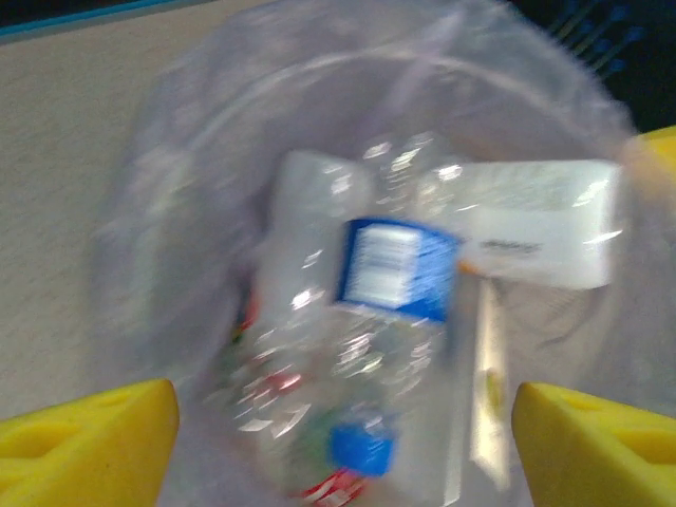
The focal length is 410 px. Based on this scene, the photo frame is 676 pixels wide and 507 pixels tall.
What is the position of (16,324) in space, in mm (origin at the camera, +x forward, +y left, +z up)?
(362, 286, -64)

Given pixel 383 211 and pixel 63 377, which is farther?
pixel 63 377

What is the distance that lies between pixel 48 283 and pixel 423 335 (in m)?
0.365

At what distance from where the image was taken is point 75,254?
394 mm

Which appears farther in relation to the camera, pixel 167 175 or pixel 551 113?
pixel 551 113

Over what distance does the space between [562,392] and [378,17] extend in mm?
184

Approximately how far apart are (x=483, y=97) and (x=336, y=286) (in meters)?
0.133

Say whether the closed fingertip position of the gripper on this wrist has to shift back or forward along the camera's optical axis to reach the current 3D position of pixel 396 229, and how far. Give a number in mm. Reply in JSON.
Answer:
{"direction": "forward", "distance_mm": 90}

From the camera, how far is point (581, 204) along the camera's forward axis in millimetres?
193

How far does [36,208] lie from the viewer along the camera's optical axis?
39.7cm

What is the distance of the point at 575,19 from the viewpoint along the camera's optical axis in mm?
614

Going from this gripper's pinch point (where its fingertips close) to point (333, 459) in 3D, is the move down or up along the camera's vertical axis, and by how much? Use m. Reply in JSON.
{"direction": "down", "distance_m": 0.059}

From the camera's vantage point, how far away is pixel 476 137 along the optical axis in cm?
24.7

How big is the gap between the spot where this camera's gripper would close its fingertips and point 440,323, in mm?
105

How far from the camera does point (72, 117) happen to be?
1.430 ft

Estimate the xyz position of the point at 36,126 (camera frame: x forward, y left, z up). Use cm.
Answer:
(42.2, 31.3, 13.2)

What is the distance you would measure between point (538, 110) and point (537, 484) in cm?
18.9

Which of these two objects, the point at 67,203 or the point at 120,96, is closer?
the point at 67,203

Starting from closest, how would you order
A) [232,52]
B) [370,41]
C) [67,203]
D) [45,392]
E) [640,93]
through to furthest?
[232,52], [370,41], [45,392], [67,203], [640,93]

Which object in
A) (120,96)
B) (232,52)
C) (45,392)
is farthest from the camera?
(120,96)

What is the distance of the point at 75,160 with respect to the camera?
42.2 cm

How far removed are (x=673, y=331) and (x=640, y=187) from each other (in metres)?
0.076

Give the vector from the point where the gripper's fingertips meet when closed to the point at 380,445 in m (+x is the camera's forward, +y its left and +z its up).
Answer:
(0.089, -0.018, -0.051)

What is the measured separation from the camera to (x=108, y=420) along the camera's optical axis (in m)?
0.070

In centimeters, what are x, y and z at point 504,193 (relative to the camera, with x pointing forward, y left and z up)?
(21.1, -8.6, 3.0)

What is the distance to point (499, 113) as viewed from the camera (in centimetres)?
22.7

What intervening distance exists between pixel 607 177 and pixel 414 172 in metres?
0.091
